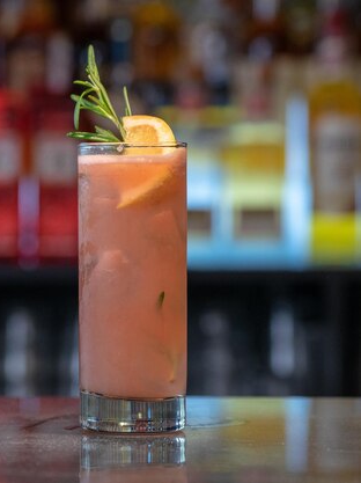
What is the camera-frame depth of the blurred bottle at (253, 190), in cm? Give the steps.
Opposite edges: (252, 121), (252, 244)
Real size across the view ≈ 14.2 cm
Apparent size = 244 - 121 = 123 px
Focal length ≈ 1770 px
Depth = focal length · real size / apparent size = 1770 · 14.2 / 123 = 204.3 cm
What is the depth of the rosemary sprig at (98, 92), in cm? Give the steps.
Opposite edges: (92, 45), (85, 141)
Real size across the view ≈ 5.4 cm
Apparent size = √((92 - 85)² + (141 - 45)²) = 96 px
Depth = focal length · real size / apparent size = 1770 · 5.4 / 96 = 99.6 cm
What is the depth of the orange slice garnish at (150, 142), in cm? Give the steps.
Opposite edges: (133, 115), (129, 206)
Real size across the view ≈ 5.0 cm
Apparent size = √((133 - 129)² + (206 - 115)²) = 91 px
Depth = focal length · real size / apparent size = 1770 · 5.0 / 91 = 97.3 cm
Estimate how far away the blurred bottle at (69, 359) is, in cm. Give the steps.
Opposite edges: (68, 313), (69, 396)
Real size across the view ≈ 9.5 cm
Apparent size = √((69 - 68)² + (396 - 313)²) = 83 px
Depth = focal length · real size / apparent size = 1770 · 9.5 / 83 = 202.6 cm
